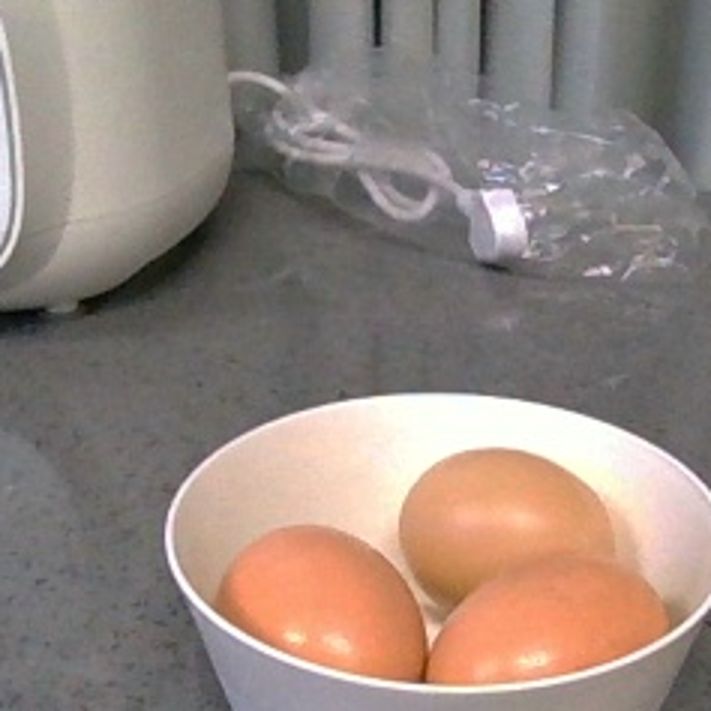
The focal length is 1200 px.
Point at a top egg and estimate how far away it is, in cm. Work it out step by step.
Pixel: (490, 508)
Opposite edges: (399, 545), (589, 488)
Size in pixels = sqrt((589 - 399)^2 + (545 - 488)^2) = 198 px
True size ≈ 4.7 cm
Depth = focal length * true size / size in pixels = 1200 * 4.7 / 198 = 28.5 cm
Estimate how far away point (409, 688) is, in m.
0.203
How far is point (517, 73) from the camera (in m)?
0.636
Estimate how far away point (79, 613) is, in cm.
30.2
